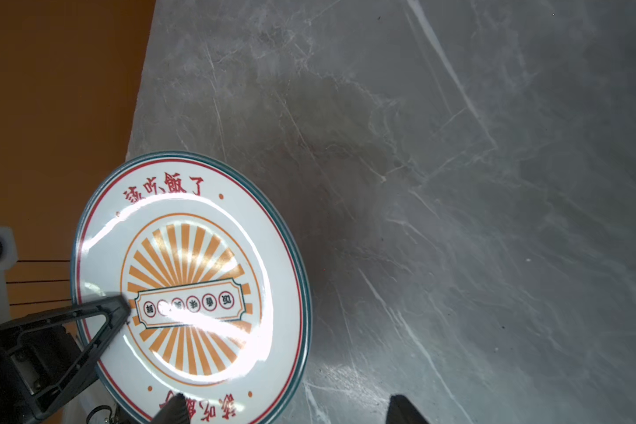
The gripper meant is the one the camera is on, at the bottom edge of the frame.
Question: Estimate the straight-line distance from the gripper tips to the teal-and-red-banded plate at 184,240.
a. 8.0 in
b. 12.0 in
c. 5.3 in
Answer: c

